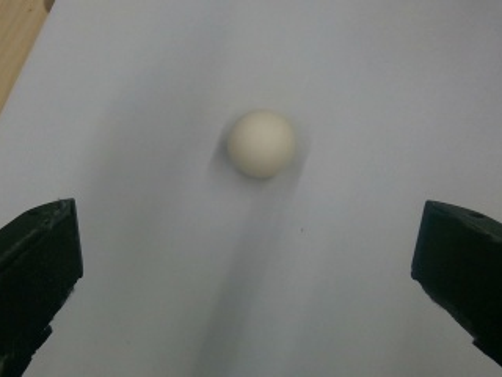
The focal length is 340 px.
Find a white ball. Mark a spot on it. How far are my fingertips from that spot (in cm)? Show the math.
Where the fingertips would meet: at (245, 211), depth ≈ 11.4 cm
White ball: at (261, 137), depth ≈ 19.3 cm
Ahead = object depth - fingertip depth = 19.3 - 11.4 = 7.9 cm
Right of the fingertips ≈ 1.6 cm
Down from the fingertips ≈ -3.6 cm
Total distance = √(ahead² + right² + down²) = √(7.9² + 1.6² + (-3.6)²) = 8.8 cm
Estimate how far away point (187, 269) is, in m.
0.224
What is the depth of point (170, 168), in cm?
24.3
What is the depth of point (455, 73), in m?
0.221
